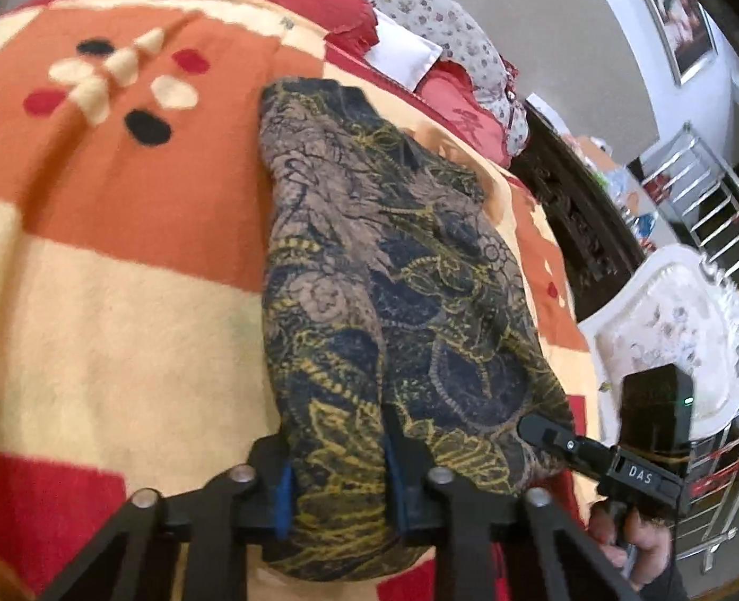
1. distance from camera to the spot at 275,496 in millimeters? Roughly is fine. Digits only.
69
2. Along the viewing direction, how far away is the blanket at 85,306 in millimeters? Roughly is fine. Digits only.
84
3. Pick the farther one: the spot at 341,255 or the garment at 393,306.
garment at 393,306
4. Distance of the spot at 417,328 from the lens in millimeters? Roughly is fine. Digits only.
157
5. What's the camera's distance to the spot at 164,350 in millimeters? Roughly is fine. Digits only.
101
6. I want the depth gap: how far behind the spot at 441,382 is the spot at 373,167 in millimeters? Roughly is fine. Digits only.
54
